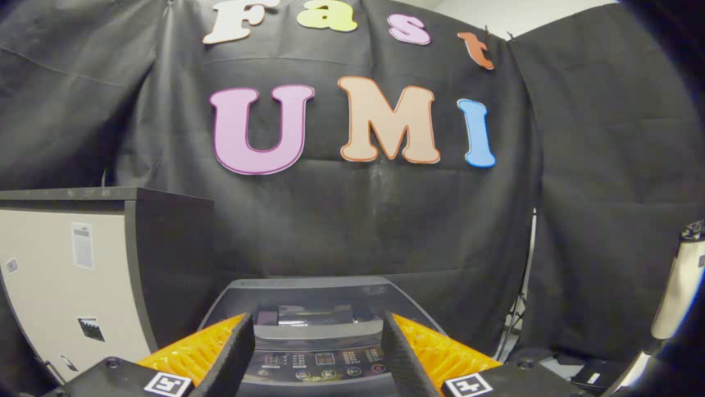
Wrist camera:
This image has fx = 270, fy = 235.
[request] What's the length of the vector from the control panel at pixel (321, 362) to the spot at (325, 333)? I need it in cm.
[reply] It comes to 7.2 cm.
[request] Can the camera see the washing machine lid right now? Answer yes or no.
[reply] Yes
